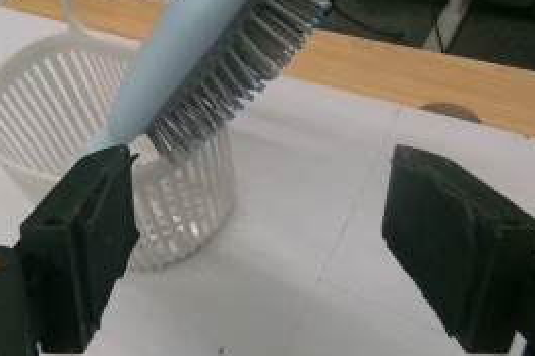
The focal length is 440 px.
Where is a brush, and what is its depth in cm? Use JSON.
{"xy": [245, 9], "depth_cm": 12.7}
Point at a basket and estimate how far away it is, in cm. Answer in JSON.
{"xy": [43, 98], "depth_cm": 27.6}
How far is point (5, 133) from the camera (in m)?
0.249
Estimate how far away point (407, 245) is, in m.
0.098
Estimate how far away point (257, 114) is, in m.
0.330
